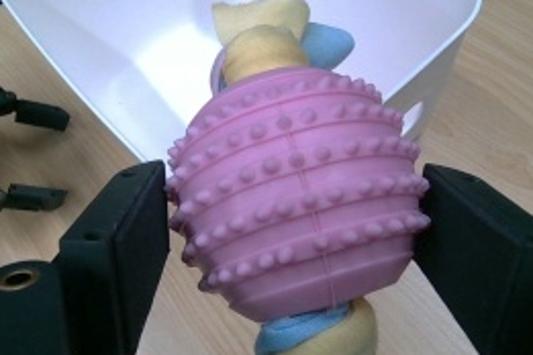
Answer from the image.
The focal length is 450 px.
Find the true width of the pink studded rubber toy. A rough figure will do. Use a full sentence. The width across the pink studded rubber toy works out to 5 centimetres.
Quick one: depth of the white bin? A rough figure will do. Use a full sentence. Seen from the camera, the white bin lies at a depth of 38 centimetres.
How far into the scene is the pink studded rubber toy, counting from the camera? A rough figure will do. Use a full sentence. The z-distance from the camera to the pink studded rubber toy is 8 centimetres.
